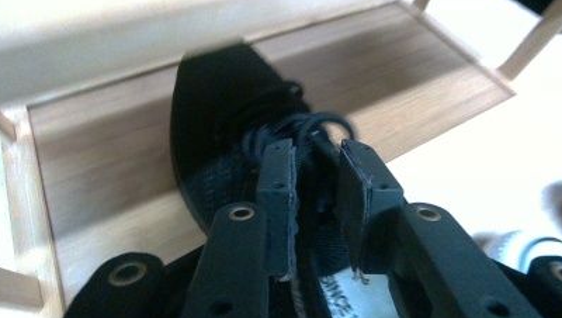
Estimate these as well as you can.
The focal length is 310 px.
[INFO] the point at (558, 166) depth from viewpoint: 28 centimeters
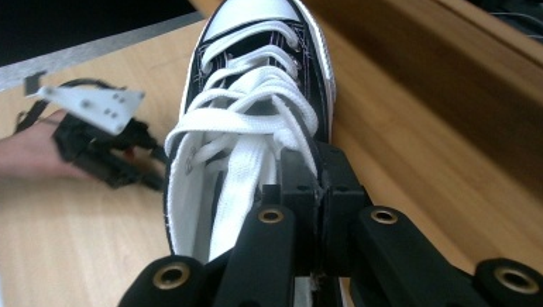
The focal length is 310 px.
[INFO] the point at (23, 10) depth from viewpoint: 90 centimeters
